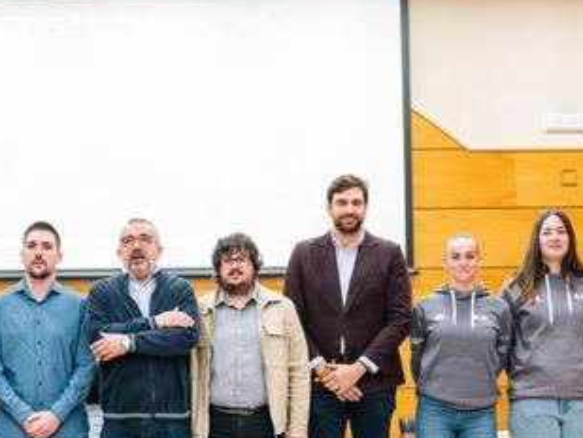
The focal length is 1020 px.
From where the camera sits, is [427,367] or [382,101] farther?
[382,101]

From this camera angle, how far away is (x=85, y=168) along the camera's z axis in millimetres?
6187

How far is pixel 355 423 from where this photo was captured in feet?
12.8

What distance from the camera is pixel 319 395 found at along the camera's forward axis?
12.7 feet

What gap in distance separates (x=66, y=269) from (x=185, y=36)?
63.1 inches

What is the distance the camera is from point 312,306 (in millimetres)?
3948

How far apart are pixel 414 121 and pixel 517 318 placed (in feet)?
8.72

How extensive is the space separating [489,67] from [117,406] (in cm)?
391

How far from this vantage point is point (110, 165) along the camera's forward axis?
621 centimetres

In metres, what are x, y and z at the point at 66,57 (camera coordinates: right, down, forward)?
(-1.38, -0.99, 6.21)

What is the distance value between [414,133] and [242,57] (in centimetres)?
117

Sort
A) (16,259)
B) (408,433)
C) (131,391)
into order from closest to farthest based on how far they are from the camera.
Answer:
(131,391)
(408,433)
(16,259)

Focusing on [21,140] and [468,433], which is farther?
[21,140]

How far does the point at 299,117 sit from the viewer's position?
638cm

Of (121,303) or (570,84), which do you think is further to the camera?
(570,84)

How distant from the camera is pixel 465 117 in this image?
660 cm

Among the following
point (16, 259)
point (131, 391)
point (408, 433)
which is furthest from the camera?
point (16, 259)

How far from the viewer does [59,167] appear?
617cm

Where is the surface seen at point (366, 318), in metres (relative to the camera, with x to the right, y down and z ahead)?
(0.28, 0.38, 3.91)

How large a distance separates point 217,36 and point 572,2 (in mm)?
2246

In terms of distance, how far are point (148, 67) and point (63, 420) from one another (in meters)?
3.16

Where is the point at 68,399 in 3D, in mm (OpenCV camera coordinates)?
(-808, 654, 3597)

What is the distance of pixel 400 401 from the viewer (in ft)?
20.7
